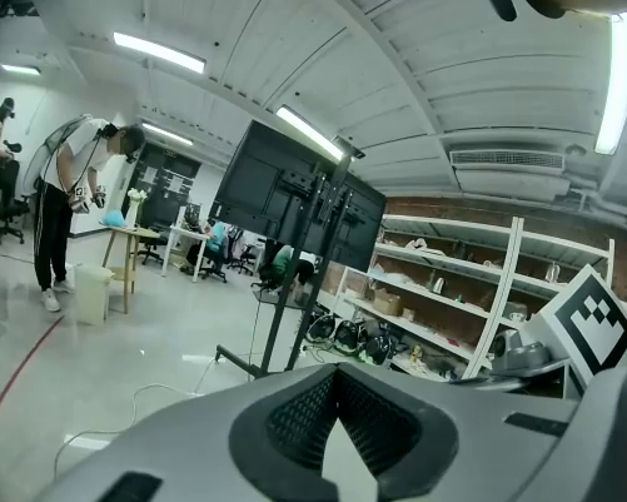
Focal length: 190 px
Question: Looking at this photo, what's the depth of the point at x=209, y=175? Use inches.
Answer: 203.1 in

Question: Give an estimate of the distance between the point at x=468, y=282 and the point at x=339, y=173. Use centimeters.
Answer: 215.4 cm

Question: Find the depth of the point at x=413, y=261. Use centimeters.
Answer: 263.2 cm

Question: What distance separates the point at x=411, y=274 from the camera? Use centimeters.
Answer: 262.5 cm

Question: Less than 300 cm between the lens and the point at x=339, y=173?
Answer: yep

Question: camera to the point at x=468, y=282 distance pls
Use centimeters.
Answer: 197.3 cm

